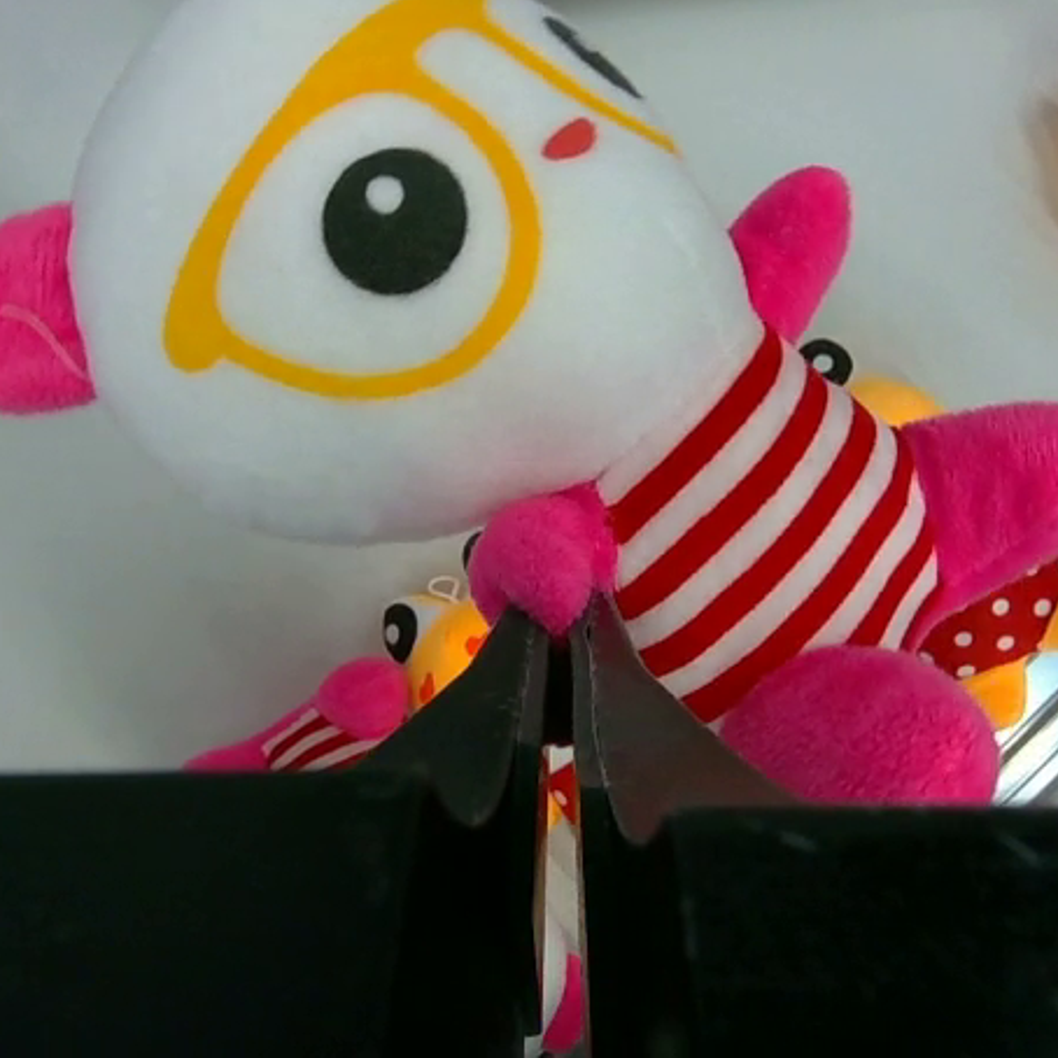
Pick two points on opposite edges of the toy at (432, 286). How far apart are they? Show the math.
Physical size: about 18.5 cm
Opposite edges: (93, 126), (1026, 567)
Apparent size = sqrt((1026 - 93)^2 + (567 - 126)^2) = 1032 px
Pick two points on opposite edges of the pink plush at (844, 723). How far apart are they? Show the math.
Physical size: about 4.1 cm
Opposite edges: (728, 719), (991, 729)
Apparent size = sqrt((991 - 728)^2 + (729 - 719)^2) = 263 px
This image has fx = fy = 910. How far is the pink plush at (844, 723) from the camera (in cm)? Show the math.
Depth = focal length * physical size / apparent size = 910 * 4.1 / 263 = 14.2 cm
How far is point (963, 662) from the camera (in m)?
0.45
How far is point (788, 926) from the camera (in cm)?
3.1
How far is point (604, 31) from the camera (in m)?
0.55
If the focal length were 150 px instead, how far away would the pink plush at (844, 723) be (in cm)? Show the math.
Depth = focal length * physical size / apparent size = 150 * 4.1 / 263 = 2.3 cm
